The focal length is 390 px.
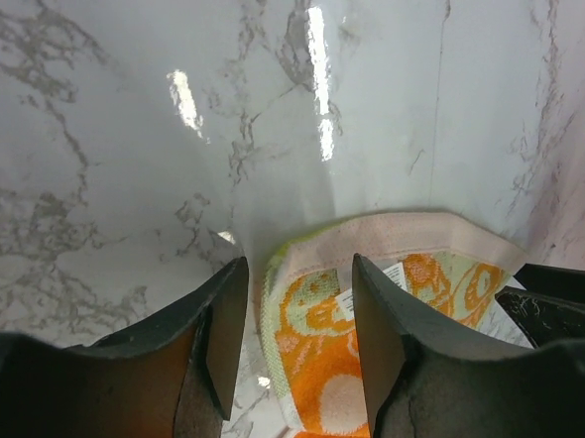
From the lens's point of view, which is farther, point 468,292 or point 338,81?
point 468,292

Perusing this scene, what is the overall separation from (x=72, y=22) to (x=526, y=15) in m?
0.20

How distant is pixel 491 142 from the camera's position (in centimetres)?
21.2

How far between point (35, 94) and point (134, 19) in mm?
31

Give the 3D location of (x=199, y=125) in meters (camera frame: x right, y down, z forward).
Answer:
(-0.029, -0.029, 0.122)

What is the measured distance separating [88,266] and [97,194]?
2.4 centimetres

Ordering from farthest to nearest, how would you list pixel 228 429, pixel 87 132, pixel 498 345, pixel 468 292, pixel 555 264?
1. pixel 555 264
2. pixel 468 292
3. pixel 228 429
4. pixel 87 132
5. pixel 498 345

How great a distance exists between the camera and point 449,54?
0.17 m

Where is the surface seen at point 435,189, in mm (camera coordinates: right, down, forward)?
(75, -15, 202)

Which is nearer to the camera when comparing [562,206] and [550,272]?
[550,272]

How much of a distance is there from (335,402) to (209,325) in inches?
6.52

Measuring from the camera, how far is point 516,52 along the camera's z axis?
0.19 meters

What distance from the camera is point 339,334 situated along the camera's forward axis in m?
0.20

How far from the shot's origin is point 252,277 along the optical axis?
0.522ft

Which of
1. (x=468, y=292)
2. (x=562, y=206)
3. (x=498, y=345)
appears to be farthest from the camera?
(x=562, y=206)

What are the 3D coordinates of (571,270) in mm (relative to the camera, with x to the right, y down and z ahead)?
(205, 37, 278)

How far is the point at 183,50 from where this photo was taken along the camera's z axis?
110 millimetres

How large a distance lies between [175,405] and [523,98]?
230 millimetres

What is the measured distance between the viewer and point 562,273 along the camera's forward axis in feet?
0.91

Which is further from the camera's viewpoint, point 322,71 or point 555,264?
point 555,264

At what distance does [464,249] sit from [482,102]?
0.292 feet

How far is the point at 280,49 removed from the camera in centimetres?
12.5

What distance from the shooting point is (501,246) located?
0.27 m
